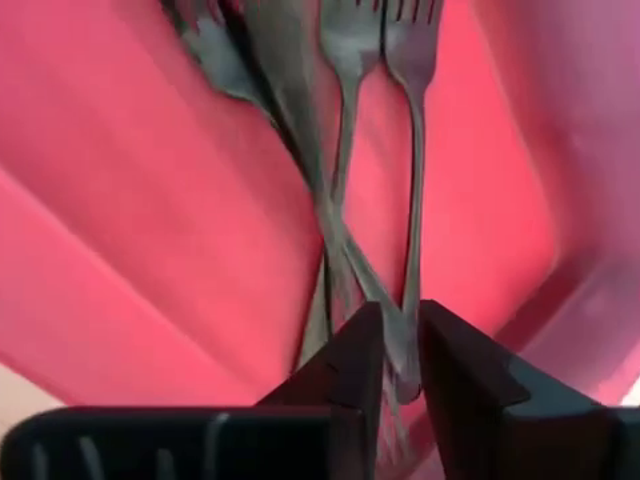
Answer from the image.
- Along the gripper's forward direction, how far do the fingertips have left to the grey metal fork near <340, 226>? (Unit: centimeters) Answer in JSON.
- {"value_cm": 5.8}
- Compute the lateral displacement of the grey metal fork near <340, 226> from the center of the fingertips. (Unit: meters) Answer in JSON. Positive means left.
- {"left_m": 0.019}
